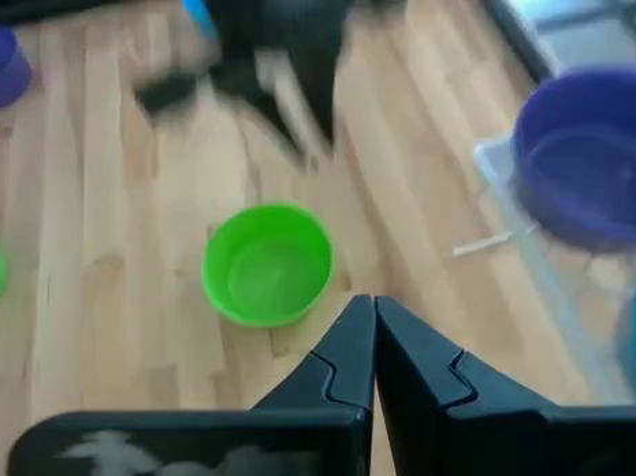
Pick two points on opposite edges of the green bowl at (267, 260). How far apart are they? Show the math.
Actual size ≈ 11.7 cm
Opposite edges: (203, 266), (331, 266)
Size in the image = 331 - 203 = 128 px
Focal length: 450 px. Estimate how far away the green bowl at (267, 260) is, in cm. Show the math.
Depth = focal length * actual size / size in the image = 450 * 11.7 / 128 = 41.1 cm
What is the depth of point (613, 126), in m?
0.289
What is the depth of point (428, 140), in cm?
50.0
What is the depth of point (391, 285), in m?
0.425
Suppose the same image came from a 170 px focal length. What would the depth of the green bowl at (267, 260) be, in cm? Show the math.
Depth = focal length * actual size / size in the image = 170 * 11.7 / 128 = 15.5 cm
